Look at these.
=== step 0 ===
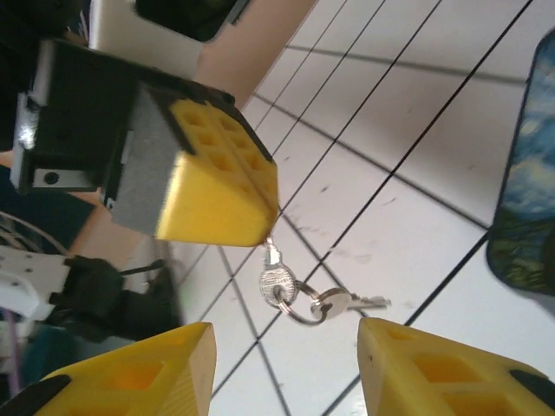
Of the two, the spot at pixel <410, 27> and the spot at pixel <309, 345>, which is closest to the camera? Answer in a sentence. The spot at pixel <309, 345> is closer to the camera.
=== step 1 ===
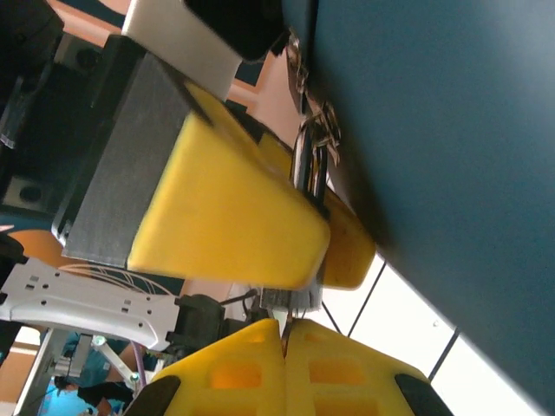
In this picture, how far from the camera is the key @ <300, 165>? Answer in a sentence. The camera is 83 mm from the key @ <300, 165>.
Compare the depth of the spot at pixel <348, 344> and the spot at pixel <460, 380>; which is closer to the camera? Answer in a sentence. The spot at pixel <348, 344> is nearer the lens.
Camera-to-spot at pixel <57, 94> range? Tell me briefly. Roughly 97 mm.
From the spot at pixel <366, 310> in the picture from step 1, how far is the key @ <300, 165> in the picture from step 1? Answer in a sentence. I get 273 mm.
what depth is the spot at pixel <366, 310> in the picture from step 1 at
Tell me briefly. Somewhere near 322 mm.
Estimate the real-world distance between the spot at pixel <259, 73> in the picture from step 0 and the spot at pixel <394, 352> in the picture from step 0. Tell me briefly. Estimated: 667 mm.
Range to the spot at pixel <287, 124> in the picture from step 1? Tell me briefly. 714 mm from the camera.
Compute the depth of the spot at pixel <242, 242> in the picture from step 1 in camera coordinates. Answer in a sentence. I'd say 69 mm.
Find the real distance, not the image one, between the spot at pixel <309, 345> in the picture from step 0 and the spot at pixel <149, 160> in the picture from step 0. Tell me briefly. roughly 216 mm
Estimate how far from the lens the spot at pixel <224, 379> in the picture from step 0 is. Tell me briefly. Depth: 343 mm.
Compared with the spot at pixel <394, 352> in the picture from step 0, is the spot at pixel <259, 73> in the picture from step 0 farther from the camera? Yes
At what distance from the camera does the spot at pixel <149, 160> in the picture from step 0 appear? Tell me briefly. 124 mm.
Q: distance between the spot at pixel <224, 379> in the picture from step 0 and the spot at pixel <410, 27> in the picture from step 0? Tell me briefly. About 415 mm apart.
